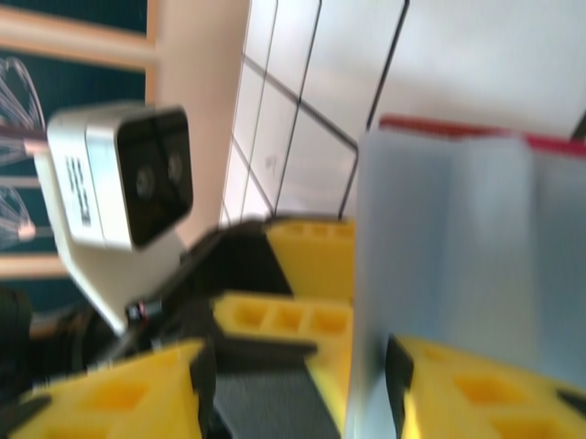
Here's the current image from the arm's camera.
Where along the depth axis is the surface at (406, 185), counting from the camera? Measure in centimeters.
8.4cm.

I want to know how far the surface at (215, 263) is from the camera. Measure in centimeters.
15.2cm.

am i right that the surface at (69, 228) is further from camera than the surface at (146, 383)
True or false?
True.

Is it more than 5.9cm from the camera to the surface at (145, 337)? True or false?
True.

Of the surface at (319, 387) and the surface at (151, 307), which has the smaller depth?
The surface at (319, 387).

